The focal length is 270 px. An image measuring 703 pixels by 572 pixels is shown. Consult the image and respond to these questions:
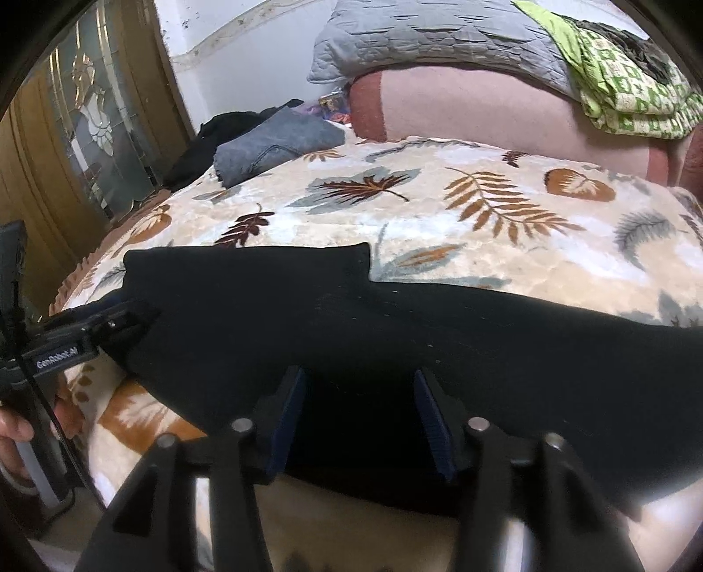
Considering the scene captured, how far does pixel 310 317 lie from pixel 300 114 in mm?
539

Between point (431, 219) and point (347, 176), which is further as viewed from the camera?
point (347, 176)

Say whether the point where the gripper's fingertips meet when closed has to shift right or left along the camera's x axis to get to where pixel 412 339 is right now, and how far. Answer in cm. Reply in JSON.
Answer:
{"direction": "right", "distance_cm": 2.8}

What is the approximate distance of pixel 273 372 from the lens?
144 mm

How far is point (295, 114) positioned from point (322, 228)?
423 mm

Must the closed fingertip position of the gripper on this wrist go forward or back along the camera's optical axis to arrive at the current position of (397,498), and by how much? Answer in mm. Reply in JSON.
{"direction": "back", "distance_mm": 34}

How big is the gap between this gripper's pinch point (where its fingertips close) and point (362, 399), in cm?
1.1

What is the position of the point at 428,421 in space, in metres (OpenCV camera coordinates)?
(0.026, 0.044, 0.090)

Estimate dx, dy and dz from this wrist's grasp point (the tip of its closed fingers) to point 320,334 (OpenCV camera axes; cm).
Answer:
(-2.2, -1.9, 2.2)

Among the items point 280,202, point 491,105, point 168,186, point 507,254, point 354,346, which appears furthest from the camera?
point 168,186

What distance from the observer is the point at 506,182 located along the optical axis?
280mm

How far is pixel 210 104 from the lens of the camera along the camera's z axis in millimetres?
858

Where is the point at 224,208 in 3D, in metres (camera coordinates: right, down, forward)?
(-0.194, -0.137, 0.342)

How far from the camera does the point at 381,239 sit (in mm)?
232

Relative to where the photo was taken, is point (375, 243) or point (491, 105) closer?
point (375, 243)

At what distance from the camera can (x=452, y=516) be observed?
3.36 inches

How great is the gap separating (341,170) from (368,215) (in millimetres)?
165

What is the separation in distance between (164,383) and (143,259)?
0.175m

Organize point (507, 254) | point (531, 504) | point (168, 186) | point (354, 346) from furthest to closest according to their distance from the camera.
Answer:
point (168, 186) → point (507, 254) → point (354, 346) → point (531, 504)

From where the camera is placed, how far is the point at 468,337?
134 millimetres

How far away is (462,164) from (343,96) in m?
0.384

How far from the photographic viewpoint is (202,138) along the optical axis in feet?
1.902

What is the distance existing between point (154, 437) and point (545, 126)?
71.0 cm

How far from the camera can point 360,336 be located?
14.6cm

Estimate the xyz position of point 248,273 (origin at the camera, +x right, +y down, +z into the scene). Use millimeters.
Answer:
(-85, -23, 197)

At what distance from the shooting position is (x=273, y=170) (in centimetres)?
41.2

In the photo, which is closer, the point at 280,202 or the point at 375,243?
the point at 375,243
